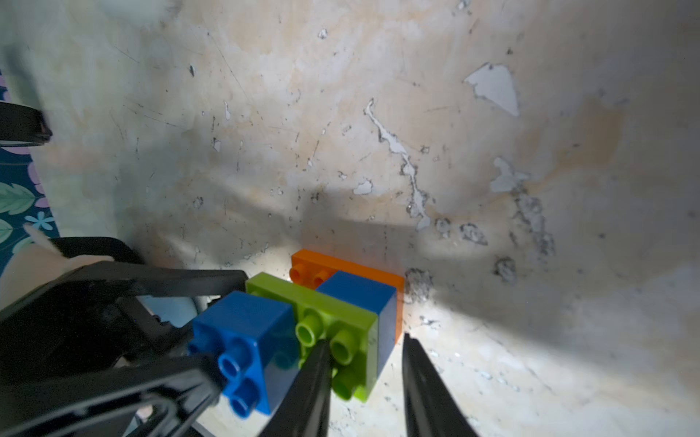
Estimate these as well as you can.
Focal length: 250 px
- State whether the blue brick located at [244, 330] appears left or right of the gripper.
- Left
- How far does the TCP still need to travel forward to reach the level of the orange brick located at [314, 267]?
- 40 mm
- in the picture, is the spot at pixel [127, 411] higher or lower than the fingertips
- Lower
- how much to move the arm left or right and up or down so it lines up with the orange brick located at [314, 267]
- 24 mm to the left, 7 mm up
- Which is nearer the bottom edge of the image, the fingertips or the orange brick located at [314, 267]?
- The fingertips
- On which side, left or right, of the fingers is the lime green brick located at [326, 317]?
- Left
